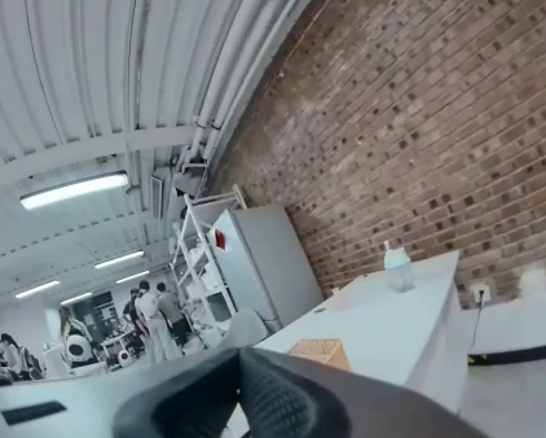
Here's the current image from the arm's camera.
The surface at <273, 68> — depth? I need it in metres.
Close to 1.505 m.
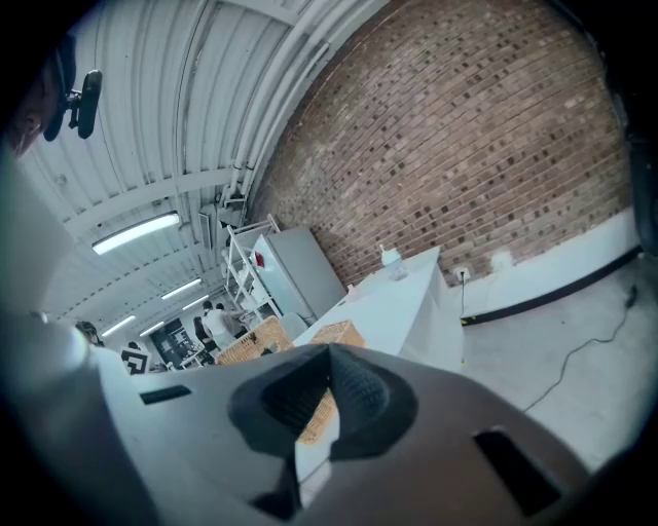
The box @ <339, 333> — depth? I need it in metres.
Close to 0.418 m.
